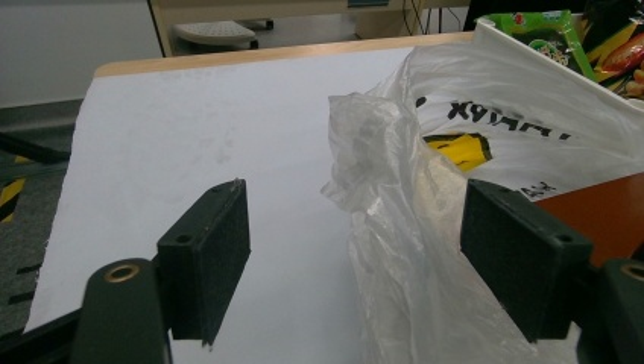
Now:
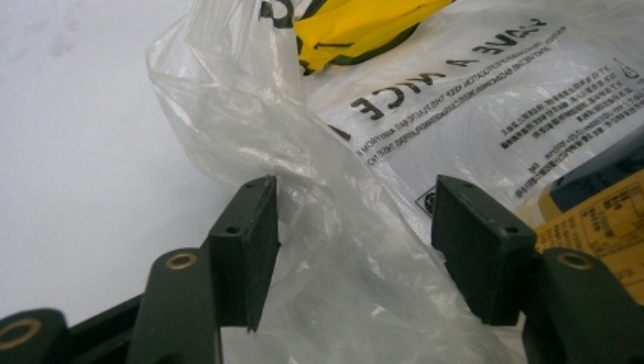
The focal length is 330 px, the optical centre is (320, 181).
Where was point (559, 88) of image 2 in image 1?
hidden
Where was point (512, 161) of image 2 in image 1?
hidden
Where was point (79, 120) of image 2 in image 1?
hidden
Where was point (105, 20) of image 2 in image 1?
[249, 142]
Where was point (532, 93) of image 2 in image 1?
hidden
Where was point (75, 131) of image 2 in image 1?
hidden
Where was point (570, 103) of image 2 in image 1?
hidden
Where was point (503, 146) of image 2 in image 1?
hidden
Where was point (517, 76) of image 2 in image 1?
hidden
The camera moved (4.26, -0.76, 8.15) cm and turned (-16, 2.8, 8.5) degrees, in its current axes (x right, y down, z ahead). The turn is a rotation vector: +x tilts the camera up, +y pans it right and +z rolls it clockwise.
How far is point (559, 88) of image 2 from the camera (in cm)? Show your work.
Same point in image 1: hidden, so can't triangulate
Estimated depth ~ 17.2 cm
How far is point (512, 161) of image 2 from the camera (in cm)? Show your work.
Same point in image 1: hidden, so can't triangulate
Estimated depth ~ 15.2 cm
